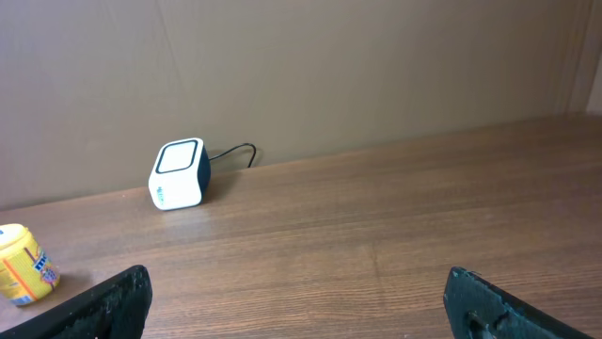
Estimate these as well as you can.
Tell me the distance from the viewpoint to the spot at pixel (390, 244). Looks like 365 millimetres.
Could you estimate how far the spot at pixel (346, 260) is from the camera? I'd estimate 355 millimetres.
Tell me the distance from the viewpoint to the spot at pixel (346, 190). I'd estimate 492 millimetres.
